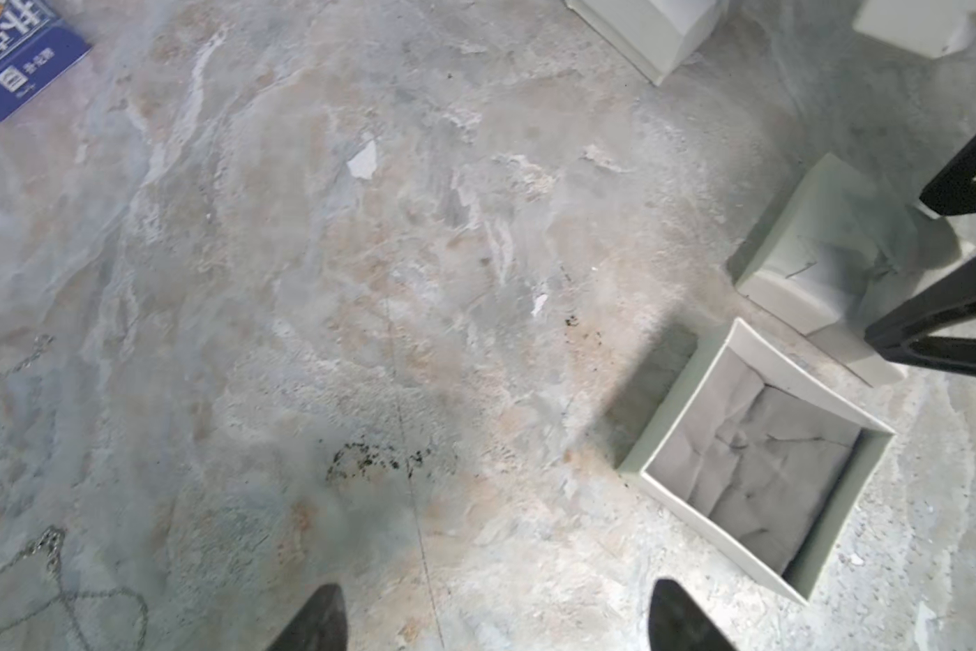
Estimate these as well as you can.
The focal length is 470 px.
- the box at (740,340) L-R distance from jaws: 10.4cm to the right
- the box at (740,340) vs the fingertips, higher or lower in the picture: higher
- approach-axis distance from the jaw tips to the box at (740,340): 11.4cm
